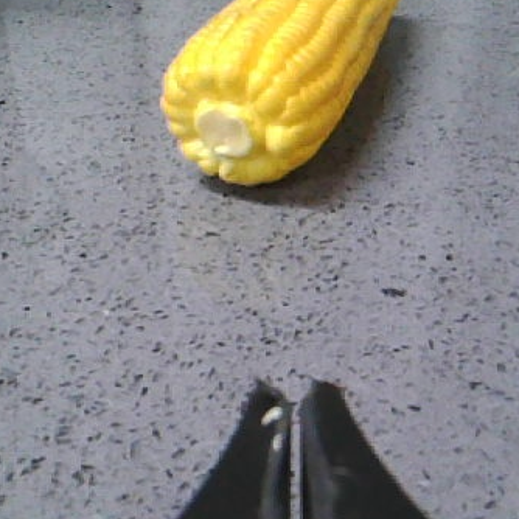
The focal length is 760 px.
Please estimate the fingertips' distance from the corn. 13.0cm
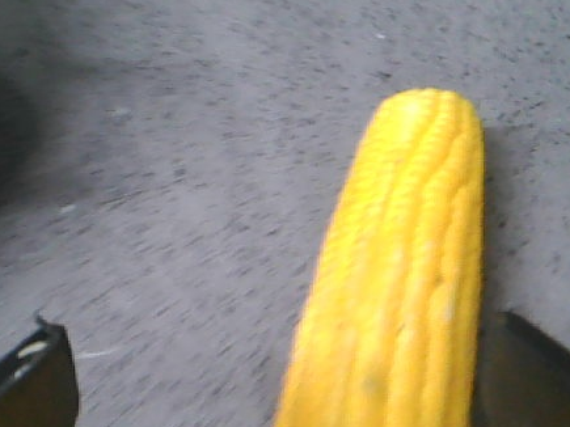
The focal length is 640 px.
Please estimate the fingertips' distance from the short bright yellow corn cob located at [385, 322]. 6.3cm
